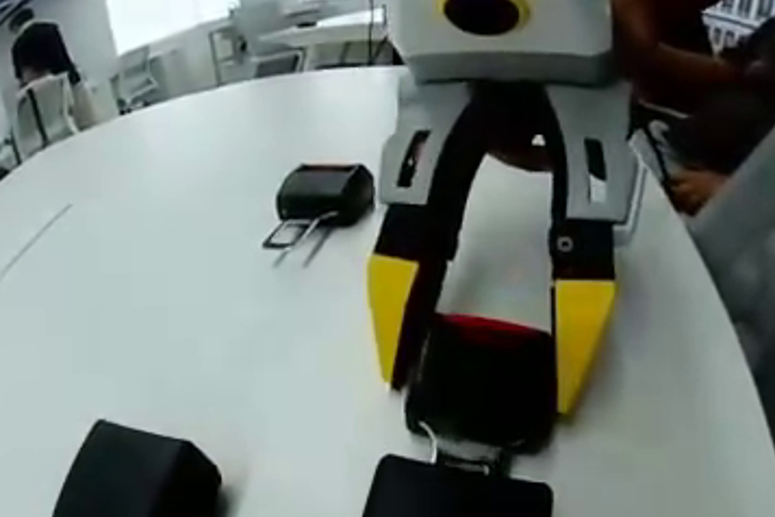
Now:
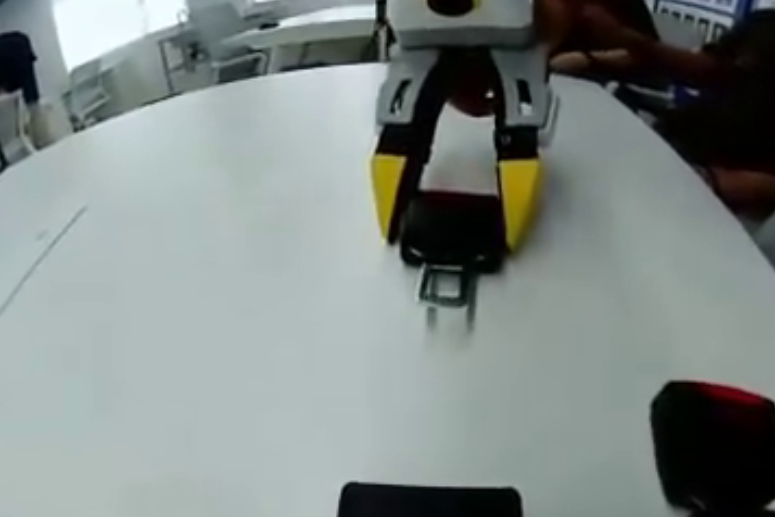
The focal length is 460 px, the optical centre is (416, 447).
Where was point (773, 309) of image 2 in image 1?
[677, 291]
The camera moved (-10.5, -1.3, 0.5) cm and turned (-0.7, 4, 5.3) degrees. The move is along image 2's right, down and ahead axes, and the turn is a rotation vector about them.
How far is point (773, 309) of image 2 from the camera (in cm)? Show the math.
Match in image 1: (677, 291)
Lens distortion: too large to triangulate
Estimated depth ≈ 21.3 cm
